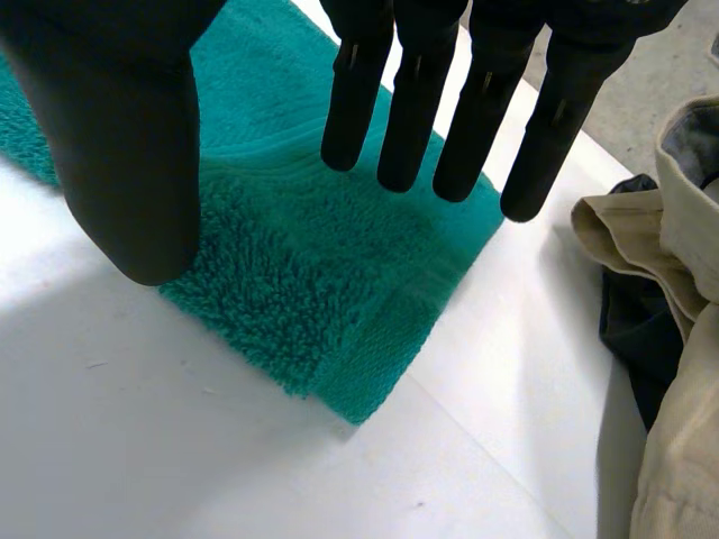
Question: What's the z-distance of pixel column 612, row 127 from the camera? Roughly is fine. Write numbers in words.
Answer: fifty-three centimetres

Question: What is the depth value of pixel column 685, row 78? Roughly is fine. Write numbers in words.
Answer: forty-eight centimetres

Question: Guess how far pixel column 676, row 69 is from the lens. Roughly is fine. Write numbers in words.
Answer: forty-eight centimetres

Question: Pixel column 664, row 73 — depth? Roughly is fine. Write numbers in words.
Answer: forty-nine centimetres

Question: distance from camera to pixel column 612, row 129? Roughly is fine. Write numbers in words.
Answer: fifty-three centimetres

